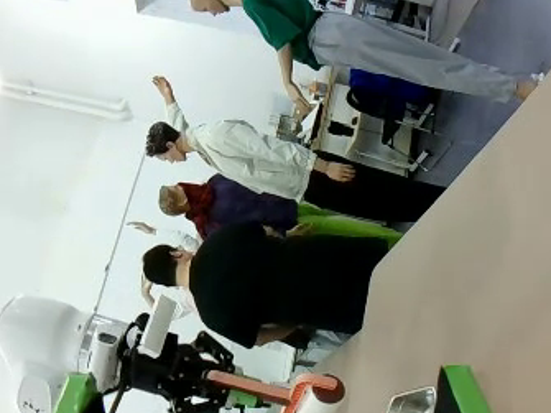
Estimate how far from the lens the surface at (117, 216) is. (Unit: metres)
About 4.29 meters
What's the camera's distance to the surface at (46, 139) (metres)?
About 4.37 meters
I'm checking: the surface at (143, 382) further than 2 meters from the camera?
No
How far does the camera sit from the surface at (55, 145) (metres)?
About 4.37 meters
